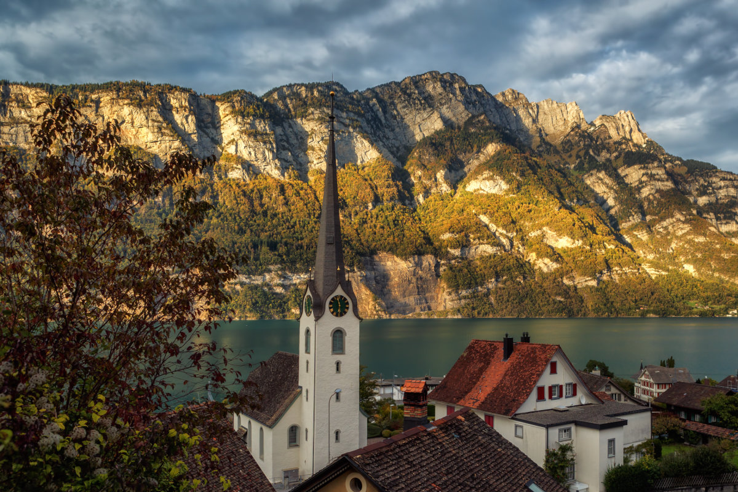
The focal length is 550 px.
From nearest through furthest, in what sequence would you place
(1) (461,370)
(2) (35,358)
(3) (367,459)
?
(2) (35,358) < (3) (367,459) < (1) (461,370)

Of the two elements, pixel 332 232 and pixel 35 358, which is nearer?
pixel 35 358

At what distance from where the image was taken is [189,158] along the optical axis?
9.66 metres

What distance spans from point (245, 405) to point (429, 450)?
3.97m

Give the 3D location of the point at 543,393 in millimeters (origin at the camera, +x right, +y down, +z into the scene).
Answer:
(10486, 8858, 33125)

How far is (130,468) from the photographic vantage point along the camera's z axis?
711 centimetres

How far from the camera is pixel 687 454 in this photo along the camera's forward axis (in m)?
32.2

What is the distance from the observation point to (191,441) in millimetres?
7465

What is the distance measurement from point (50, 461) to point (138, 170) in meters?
4.86

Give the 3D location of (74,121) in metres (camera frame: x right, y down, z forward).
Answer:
(-4.67, -1.97, 8.73)

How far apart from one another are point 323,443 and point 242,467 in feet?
39.5

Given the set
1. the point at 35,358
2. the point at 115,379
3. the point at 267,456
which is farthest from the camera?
the point at 267,456

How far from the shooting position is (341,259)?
33.0 meters

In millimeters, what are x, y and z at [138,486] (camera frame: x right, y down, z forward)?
(-2771, 2889, 6609)

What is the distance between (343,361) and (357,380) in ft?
4.59

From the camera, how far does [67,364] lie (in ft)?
25.1

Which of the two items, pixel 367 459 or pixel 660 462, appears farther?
pixel 660 462

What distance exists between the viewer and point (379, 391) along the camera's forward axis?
7912 centimetres

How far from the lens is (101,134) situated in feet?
29.9

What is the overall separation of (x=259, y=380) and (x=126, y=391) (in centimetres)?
2773

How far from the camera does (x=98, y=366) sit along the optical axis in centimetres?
793

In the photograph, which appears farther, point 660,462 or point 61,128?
point 660,462

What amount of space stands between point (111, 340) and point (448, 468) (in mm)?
6821
